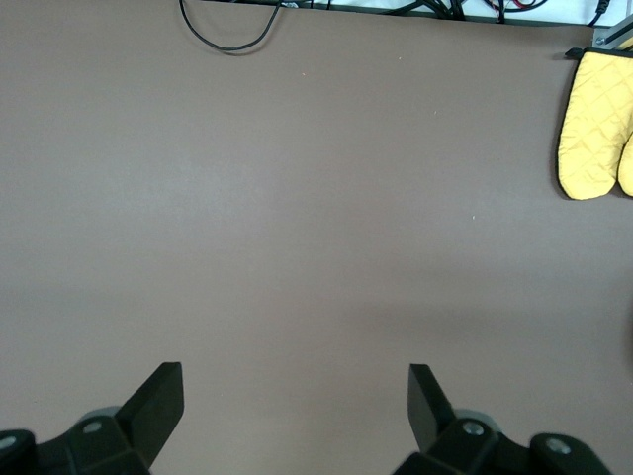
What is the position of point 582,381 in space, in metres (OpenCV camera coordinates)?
(0.439, 0.234, 0.635)

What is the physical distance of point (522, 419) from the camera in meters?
0.635

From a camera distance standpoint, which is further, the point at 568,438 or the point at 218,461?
the point at 218,461

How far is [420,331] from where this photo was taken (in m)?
0.623

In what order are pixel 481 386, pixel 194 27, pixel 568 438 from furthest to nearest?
pixel 481 386 → pixel 194 27 → pixel 568 438

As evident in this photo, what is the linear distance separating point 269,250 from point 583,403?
0.581 meters

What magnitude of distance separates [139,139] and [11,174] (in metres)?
0.205

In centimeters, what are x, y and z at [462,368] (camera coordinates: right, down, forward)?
(23.5, 20.9, 62.8)

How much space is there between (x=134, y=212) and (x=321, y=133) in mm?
320

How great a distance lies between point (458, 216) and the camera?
619mm

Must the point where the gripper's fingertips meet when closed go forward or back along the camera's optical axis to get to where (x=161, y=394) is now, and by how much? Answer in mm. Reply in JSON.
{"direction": "back", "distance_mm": 32}

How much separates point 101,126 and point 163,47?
0.512ft

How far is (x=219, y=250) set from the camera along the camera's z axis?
1.980 ft

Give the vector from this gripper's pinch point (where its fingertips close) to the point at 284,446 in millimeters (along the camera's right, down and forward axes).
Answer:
(-47, 272, 457)

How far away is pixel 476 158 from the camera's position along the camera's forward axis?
0.617 meters

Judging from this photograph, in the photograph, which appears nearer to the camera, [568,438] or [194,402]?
[568,438]

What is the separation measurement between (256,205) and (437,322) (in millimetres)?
347

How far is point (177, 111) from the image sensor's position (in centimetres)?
59.3

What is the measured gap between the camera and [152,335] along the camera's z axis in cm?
60.7

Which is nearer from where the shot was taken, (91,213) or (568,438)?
(568,438)

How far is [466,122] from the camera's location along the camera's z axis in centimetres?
61.3

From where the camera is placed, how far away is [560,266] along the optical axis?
628 mm

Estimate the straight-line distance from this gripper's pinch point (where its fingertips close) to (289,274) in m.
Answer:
0.446

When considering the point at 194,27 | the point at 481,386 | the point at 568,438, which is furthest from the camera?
the point at 481,386

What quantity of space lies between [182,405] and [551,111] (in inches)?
27.24

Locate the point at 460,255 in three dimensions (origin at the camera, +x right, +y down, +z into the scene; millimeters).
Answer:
(229, 23, 621)

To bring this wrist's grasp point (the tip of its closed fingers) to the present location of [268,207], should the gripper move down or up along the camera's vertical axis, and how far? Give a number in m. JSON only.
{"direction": "up", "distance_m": 0.116}
